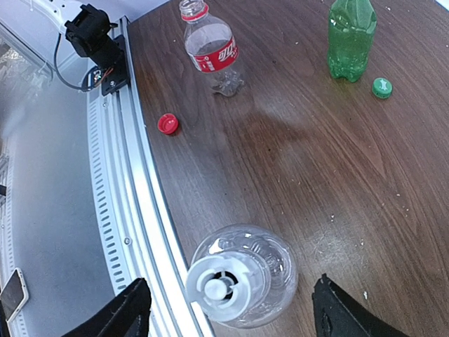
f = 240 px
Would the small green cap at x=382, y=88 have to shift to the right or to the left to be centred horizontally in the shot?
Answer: Left
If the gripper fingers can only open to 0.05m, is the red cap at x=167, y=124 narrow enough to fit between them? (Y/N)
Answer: Y
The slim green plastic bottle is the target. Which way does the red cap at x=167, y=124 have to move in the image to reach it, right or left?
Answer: Right
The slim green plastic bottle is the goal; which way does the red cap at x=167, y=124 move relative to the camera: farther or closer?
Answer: Closer
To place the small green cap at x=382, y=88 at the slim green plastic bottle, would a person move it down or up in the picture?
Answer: Up
